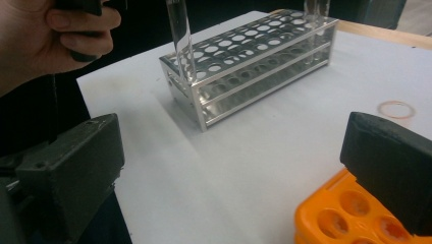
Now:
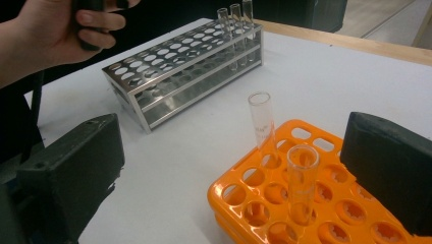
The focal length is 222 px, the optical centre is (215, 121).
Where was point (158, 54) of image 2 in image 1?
[220, 45]
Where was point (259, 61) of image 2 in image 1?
[325, 61]
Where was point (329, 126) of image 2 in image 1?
hidden
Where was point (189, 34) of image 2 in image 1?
[251, 25]
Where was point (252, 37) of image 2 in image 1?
[322, 33]
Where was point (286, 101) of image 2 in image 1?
[364, 109]
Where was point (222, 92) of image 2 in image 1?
[284, 92]
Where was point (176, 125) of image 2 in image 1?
[234, 125]
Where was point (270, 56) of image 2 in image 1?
[337, 56]
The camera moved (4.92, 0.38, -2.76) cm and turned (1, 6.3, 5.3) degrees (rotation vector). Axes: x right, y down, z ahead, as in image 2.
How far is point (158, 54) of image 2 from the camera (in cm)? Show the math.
Same point in image 1: (220, 45)
Lens distortion: small
Without the rotation = (220, 45) rotated by (-1, -6.3, -5.3) degrees = (189, 50)
Disparity in x = 189 - 158 = 31 px
Pixels from centre = 189 - 215 = -26 px
Depth = (focal length × move right - pixels from centre × move ahead) / disparity = (222 × 4.92 - (-26) × (-2.76)) / 31 = (1092.24 - 71.76) / 31 = 1020.48 / 31 = 32.9 cm
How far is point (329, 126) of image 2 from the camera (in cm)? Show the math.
Same point in image 1: hidden, so can't triangulate
Depth by eye ≈ 27.3 cm
